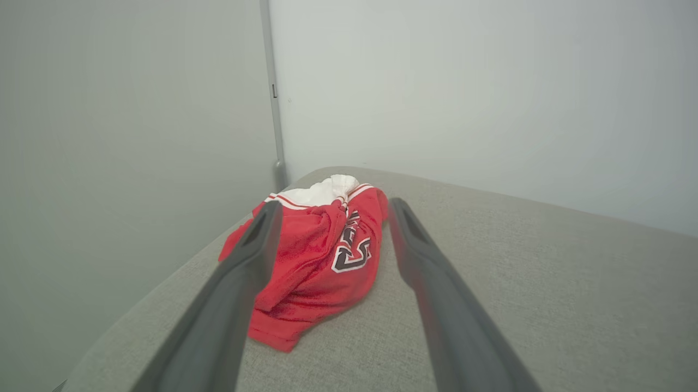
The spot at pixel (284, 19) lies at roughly 0.66 meters from the camera.
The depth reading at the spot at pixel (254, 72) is 0.66 meters.
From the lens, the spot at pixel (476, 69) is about 0.54 meters away.
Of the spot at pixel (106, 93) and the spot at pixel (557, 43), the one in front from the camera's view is the spot at pixel (106, 93).
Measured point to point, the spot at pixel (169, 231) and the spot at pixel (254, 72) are 0.42 meters apart.
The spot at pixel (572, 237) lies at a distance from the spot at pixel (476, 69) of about 0.37 meters.
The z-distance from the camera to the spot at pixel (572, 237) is 0.33 meters.
